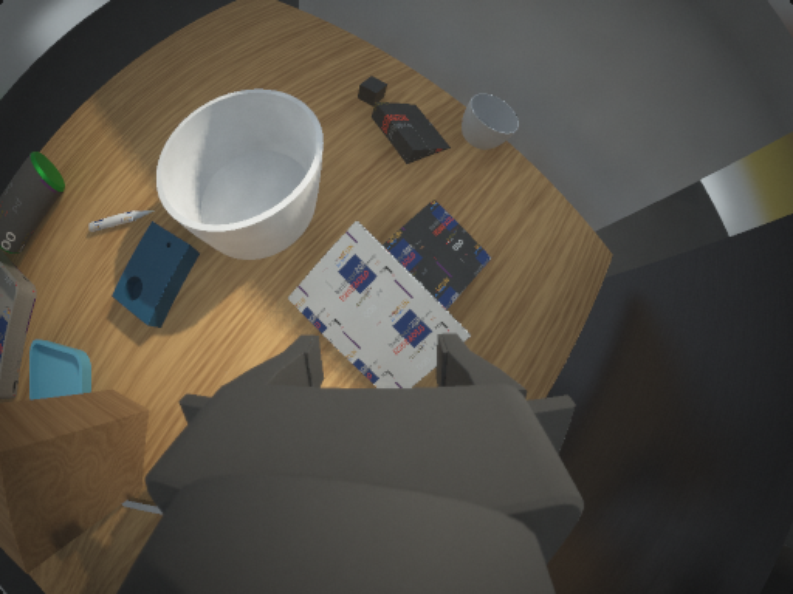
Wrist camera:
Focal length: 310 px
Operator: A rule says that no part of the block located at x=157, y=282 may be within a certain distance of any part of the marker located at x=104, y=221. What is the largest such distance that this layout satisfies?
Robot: 2.4 centimetres
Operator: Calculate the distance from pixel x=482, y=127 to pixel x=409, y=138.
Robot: 8.2 centimetres
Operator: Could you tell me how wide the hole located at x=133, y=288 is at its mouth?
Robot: 2.2 centimetres
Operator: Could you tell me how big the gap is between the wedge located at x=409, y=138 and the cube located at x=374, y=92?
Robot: 1.5 centimetres
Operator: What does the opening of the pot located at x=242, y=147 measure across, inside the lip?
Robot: 12.1 centimetres
